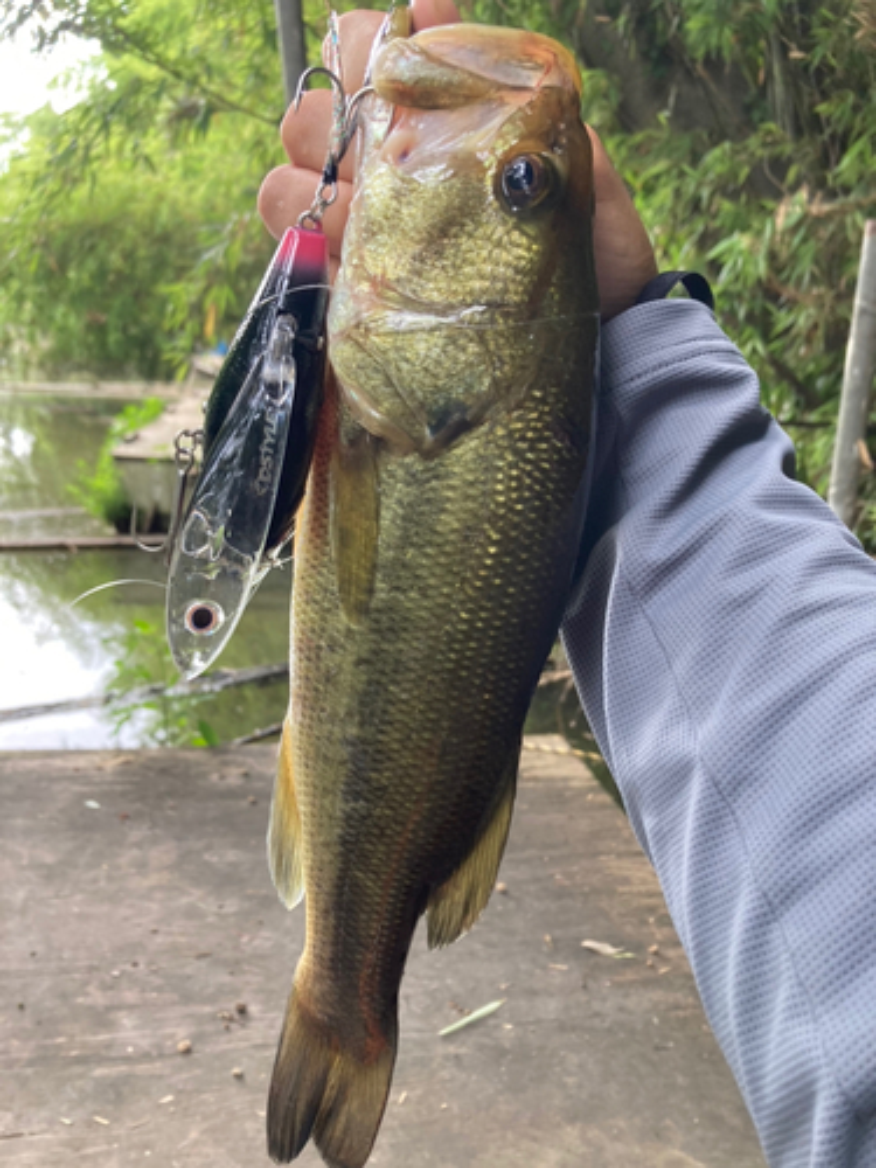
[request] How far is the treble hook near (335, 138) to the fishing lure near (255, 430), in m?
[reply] 0.080 metres
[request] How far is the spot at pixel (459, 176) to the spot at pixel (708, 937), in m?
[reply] 0.203 metres
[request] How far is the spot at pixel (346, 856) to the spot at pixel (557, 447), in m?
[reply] 0.132 metres
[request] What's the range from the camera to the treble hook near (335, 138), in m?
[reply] 0.377 metres
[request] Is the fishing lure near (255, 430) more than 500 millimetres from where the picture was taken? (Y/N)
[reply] N
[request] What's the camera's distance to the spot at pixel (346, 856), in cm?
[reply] 41.3 centimetres
